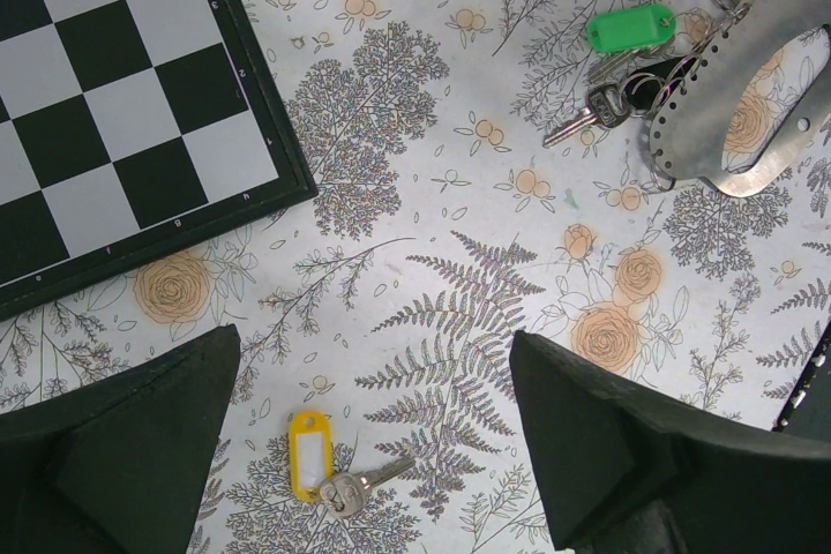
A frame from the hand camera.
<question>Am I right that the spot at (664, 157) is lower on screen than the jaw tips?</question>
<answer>No.</answer>
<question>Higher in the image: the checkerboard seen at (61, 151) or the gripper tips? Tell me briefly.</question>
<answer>In the image, the checkerboard seen at (61, 151) appears higher than the gripper tips.</answer>
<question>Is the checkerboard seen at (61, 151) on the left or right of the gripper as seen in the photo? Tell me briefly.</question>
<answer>Left!</answer>
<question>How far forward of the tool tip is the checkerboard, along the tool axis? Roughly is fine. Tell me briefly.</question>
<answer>Around 117 millimetres to go.</answer>
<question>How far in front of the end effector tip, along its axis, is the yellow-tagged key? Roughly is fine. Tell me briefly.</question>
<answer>Approx. 16 millimetres.</answer>
